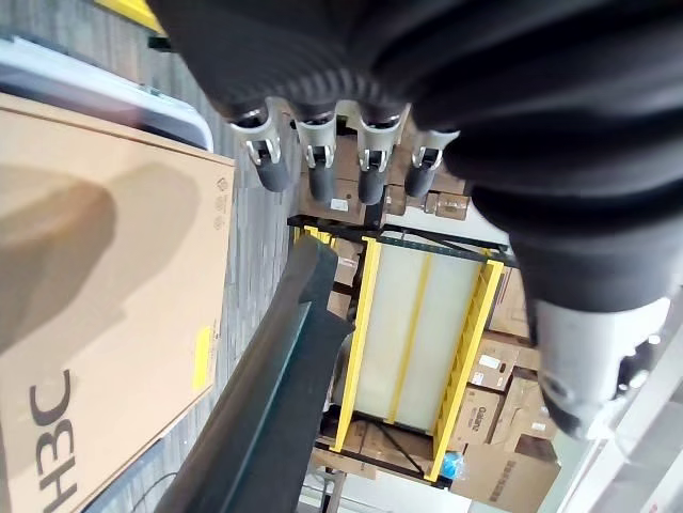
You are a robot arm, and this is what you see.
The point at 111,232 is less than 50 cm from camera, true?
Answer: yes
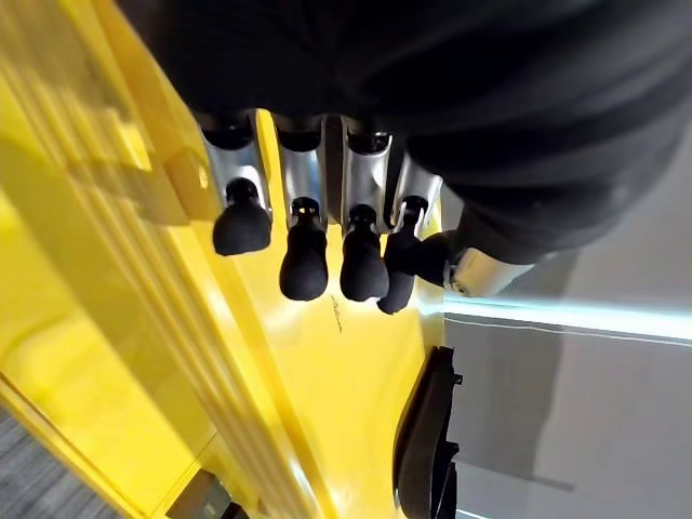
The point at 486,243 is less than 6 cm from camera, true?
Answer: no
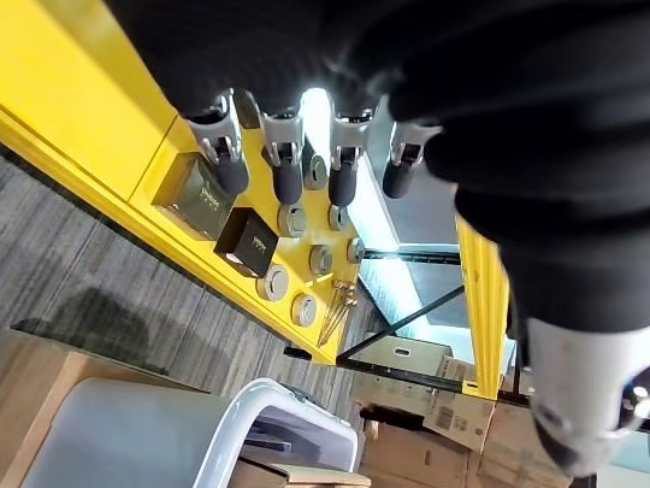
The point at 12,146 is less than 20 cm from camera, true?
Answer: no
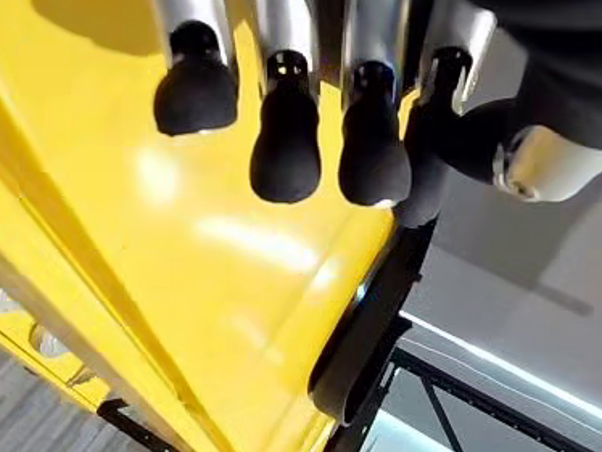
The point at 156,110 is less than 19 cm from camera, true?
Answer: yes
